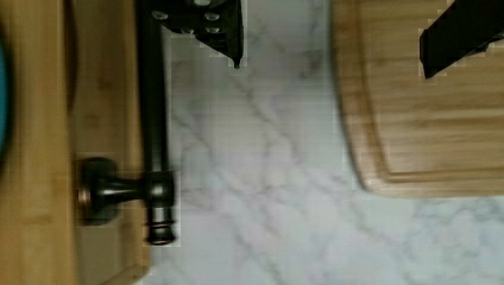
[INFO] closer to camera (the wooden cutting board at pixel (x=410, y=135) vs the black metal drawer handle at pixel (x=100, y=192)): black metal drawer handle
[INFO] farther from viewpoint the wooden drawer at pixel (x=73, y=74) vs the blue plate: wooden drawer
